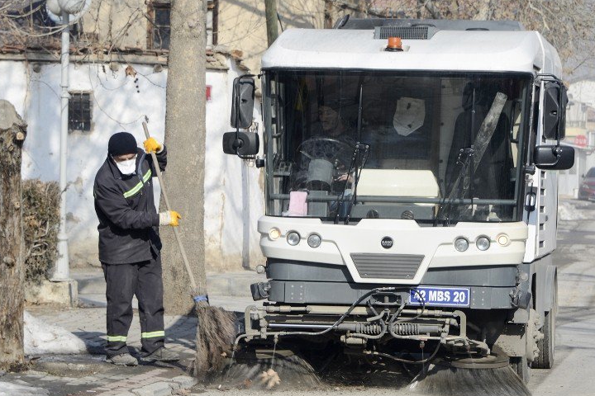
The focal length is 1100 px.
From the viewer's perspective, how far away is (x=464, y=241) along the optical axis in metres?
8.22

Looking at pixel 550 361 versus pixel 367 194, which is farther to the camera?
pixel 550 361

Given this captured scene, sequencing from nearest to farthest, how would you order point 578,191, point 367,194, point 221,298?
point 367,194
point 221,298
point 578,191

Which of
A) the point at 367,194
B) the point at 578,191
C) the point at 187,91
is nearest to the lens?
the point at 367,194

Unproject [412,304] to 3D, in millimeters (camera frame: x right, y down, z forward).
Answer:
(860, 792, 8210)

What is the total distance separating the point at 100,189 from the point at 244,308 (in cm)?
504

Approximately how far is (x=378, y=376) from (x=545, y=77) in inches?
110

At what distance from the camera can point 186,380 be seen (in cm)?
873

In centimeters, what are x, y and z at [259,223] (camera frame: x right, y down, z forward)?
(-31, 21, 880)

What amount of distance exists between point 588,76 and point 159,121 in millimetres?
18790

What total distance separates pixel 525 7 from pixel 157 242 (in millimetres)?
13466

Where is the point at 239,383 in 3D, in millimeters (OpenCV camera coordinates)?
(-456, 1455, 8673)

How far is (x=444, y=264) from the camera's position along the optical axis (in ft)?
26.9

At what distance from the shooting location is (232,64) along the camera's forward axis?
57.7ft

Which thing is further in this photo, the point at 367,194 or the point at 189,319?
the point at 189,319

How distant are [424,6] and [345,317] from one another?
13518 mm

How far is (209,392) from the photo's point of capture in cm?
851

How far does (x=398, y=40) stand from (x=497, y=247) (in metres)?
1.78

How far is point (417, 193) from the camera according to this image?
8.44m

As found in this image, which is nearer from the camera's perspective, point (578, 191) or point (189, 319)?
point (189, 319)

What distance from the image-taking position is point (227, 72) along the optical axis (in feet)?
57.2

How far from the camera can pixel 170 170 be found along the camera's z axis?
12.1 m

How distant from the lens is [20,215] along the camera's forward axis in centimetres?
857
